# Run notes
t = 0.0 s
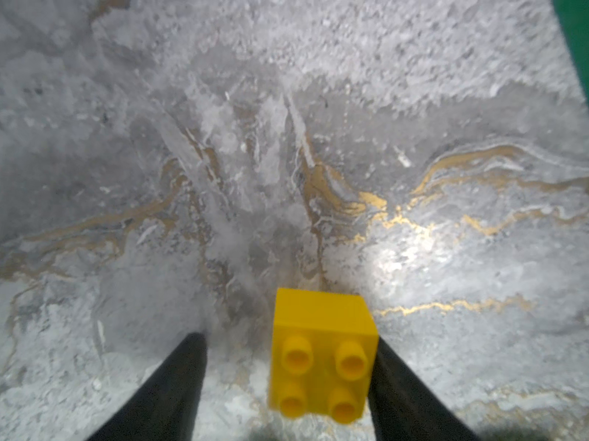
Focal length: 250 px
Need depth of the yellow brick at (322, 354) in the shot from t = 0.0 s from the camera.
Roughly 0.077 m.
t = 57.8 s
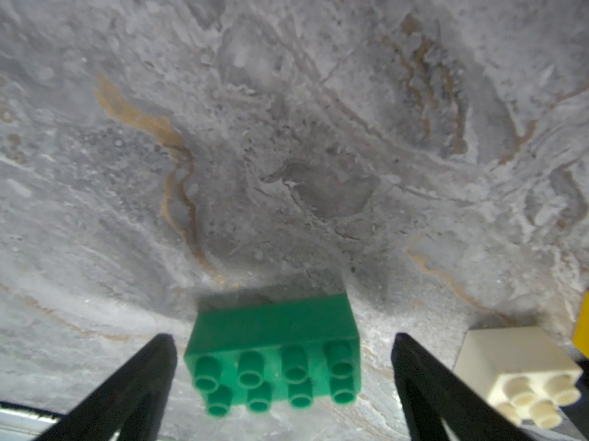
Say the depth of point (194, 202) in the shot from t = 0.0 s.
Somewhere near 0.084 m.
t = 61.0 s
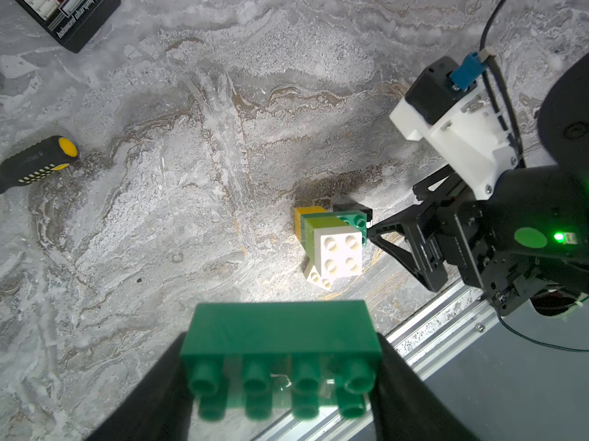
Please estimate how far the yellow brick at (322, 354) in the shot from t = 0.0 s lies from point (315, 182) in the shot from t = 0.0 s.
It's about 0.050 m.
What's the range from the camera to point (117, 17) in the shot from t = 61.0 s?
0.222 m, roughly.
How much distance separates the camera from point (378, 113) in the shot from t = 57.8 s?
That's 0.074 m.
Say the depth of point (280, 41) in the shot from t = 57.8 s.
Point (280, 41) in the shot from t = 57.8 s sits about 0.064 m away.
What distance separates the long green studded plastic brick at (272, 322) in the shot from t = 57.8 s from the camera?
Maybe 0.098 m.
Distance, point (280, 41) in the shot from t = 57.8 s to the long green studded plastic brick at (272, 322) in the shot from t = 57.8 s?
The distance is about 0.089 m.
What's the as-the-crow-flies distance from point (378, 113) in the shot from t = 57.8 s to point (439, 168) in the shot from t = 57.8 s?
Best guess: 0.028 m.
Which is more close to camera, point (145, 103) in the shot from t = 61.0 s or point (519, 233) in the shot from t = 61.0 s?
The nearer one is point (519, 233) in the shot from t = 61.0 s.
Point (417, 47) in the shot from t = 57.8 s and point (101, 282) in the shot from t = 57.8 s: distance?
Looks like 0.133 m.
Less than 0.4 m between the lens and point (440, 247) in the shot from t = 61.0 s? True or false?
True
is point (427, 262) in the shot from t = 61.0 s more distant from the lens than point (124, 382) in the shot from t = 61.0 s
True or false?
False
